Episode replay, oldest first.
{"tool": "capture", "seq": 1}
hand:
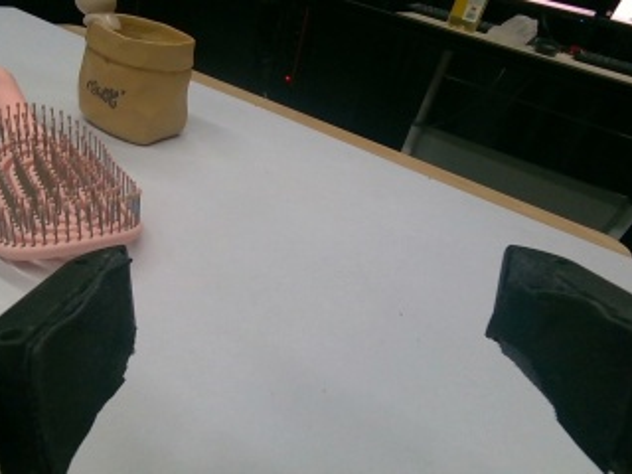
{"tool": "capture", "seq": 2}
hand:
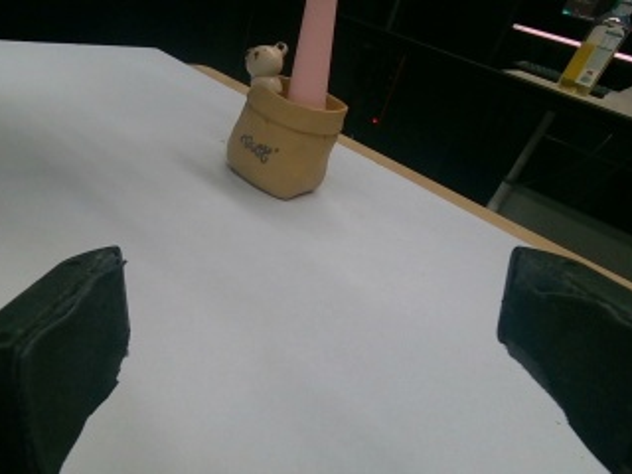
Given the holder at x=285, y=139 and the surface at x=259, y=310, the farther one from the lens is the holder at x=285, y=139.
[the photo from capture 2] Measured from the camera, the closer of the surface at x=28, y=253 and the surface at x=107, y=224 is the surface at x=28, y=253.
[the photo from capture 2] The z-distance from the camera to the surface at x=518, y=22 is 1.446 m.
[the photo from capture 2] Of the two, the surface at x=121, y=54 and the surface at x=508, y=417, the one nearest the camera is the surface at x=508, y=417.
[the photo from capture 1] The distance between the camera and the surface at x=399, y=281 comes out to 0.262 m.
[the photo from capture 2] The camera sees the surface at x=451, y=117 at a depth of 1.718 m.
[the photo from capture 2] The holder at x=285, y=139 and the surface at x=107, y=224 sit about 0.139 m from each other.
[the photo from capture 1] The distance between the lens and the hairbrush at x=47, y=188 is 0.207 m.
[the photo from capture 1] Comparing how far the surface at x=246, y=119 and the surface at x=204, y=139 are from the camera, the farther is the surface at x=246, y=119.
